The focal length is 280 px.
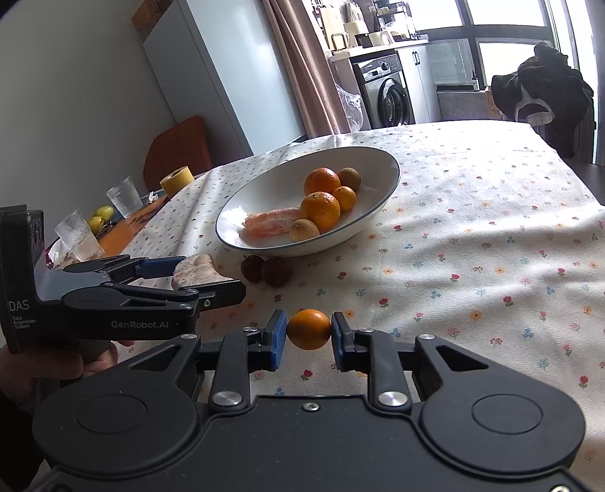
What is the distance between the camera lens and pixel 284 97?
3.728 feet

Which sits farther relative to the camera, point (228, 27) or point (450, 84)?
point (450, 84)

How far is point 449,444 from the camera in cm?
3.9

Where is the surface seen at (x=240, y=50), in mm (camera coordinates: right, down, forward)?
(-286, -817, 920)

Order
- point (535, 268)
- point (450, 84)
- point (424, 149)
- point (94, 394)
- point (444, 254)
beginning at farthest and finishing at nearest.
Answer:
point (450, 84) → point (424, 149) → point (444, 254) → point (535, 268) → point (94, 394)

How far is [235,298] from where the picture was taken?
19.4cm

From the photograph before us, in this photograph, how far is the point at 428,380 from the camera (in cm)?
7.0

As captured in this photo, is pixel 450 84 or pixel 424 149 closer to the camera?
pixel 424 149

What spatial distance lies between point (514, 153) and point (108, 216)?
1056 millimetres

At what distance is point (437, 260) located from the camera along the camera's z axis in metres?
0.206

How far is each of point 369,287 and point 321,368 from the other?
72 mm

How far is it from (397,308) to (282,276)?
0.337 feet

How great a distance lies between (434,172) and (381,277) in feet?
0.592

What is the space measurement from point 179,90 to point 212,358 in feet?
4.589

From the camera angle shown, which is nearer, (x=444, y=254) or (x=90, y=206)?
(x=444, y=254)

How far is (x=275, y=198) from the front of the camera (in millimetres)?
359

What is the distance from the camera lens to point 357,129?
4.959 feet

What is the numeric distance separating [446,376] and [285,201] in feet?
1.032

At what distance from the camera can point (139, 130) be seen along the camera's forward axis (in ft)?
3.810

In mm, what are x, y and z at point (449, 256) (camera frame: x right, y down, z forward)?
(110, 5, 204)

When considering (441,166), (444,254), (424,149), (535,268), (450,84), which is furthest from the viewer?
(450,84)

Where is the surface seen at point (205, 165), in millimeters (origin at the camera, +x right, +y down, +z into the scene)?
(-442, -352, 1091)

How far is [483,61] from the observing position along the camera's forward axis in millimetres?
1783
